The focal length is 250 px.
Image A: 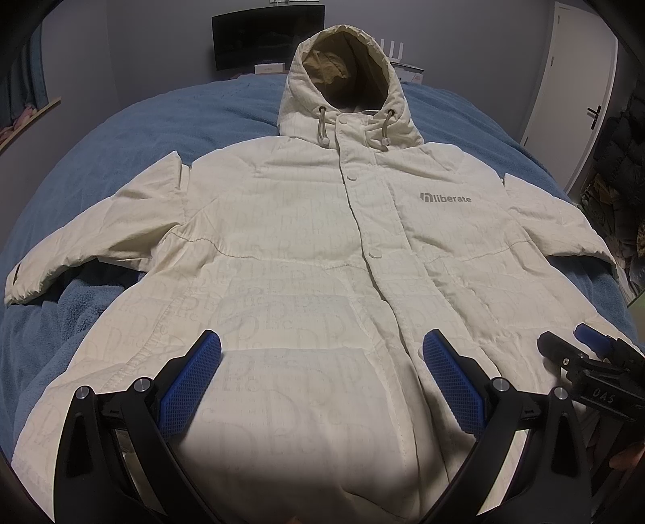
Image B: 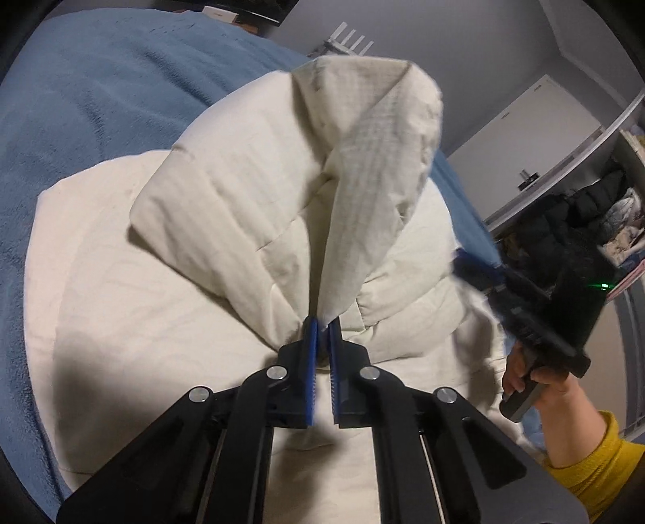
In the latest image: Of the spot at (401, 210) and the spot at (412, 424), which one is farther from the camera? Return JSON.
{"answer": "spot at (401, 210)"}
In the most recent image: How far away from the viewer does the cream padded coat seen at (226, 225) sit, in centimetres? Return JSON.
{"answer_cm": 11.2}
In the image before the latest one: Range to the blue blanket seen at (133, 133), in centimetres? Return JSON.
{"answer_cm": 48.0}
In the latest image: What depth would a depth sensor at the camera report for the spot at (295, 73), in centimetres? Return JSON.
{"answer_cm": 14.4}
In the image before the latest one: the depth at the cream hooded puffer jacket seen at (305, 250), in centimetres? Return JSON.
{"answer_cm": 24.8}
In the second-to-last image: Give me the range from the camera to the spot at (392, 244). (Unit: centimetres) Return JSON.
{"answer_cm": 26.2}
